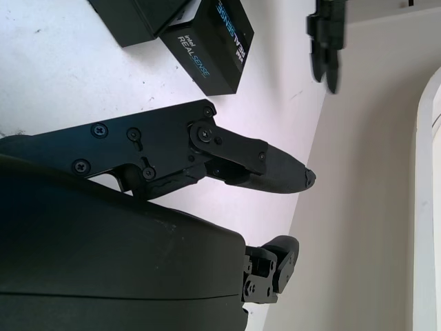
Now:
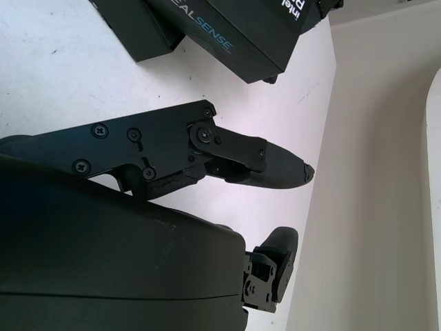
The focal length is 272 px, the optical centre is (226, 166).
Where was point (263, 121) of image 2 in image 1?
[251, 114]
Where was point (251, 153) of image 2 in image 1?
on the gripper
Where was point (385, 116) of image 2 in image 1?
[378, 118]
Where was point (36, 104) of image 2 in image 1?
[17, 80]
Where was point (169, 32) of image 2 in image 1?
[152, 19]
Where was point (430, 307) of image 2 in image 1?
[405, 305]
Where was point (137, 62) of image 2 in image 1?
[122, 47]
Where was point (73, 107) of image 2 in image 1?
[55, 85]
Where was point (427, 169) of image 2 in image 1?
[413, 172]
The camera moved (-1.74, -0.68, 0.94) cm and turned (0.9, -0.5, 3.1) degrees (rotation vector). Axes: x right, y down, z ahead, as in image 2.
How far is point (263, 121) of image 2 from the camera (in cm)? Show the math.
Match in image 1: (251, 114)
Lens distortion: small
Corrected for the turn = (251, 114) rotated by (-0.9, 0.5, -3.1) degrees = (251, 117)
Shift in x = 251 − 263 = -12 px
Pixels from centre = 251 − 226 = 25 px
Depth = (focal length × move right − pixels from centre × move ahead) / shift = (272 × (-1.74) − 25 × 0.94) / (-12) = (-473.28 − 23.5) / (-12) = -496.78 / (-12) = 41.4 cm
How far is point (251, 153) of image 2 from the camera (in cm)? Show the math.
Match in image 1: it moves with the camera, so can't triangulate
Depth ≈ 10.3 cm
